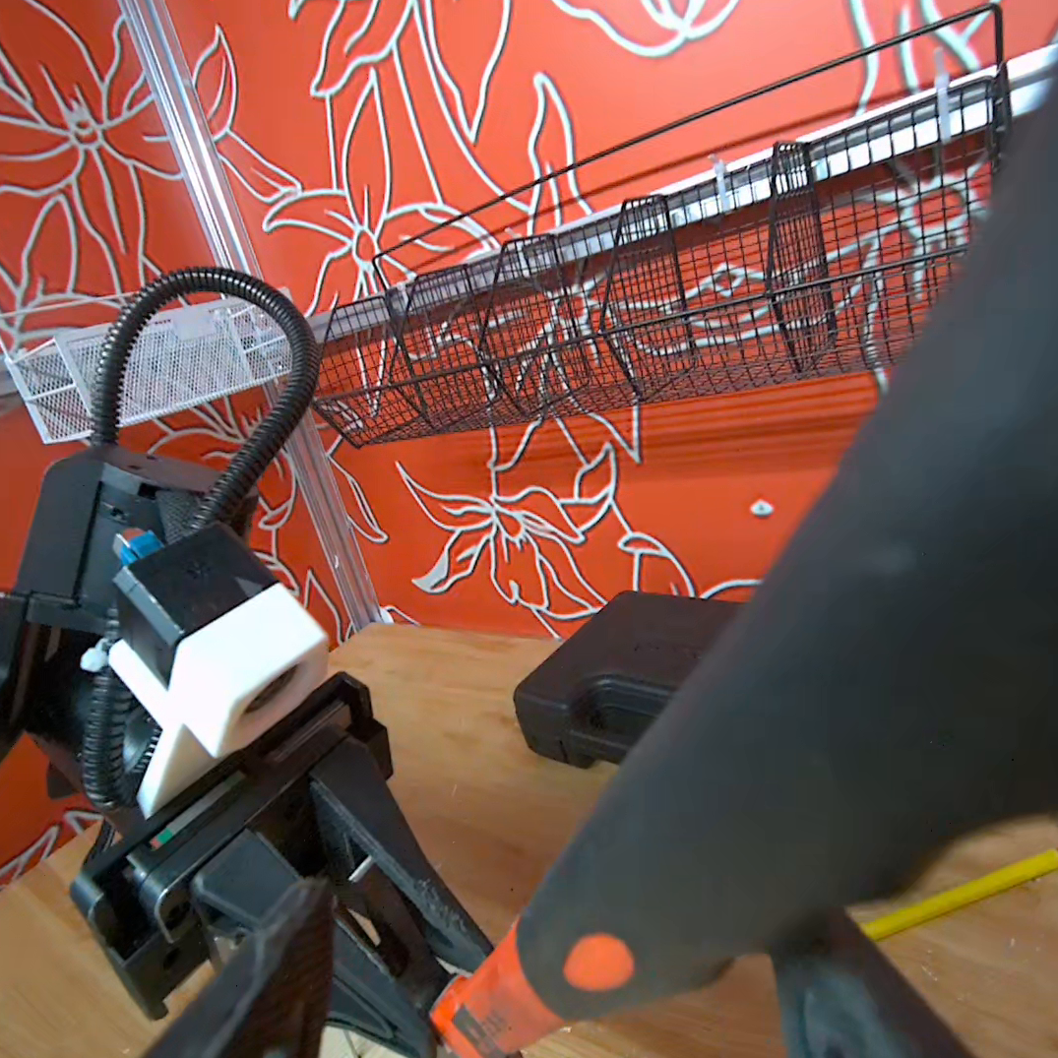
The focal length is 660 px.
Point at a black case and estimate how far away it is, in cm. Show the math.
Position in the image: (598, 689)
Endpoints: (544, 755), (672, 596)
Span in pixels = sqrt((672 - 544)**2 + (755 - 596)**2) = 204 px
Physical span ~ 18.7 cm
Distance = focal length * physical span / span in pixels = 660 * 18.7 / 204 = 60.5 cm
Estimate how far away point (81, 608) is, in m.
0.242
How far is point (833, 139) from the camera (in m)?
0.439
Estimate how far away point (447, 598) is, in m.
0.917
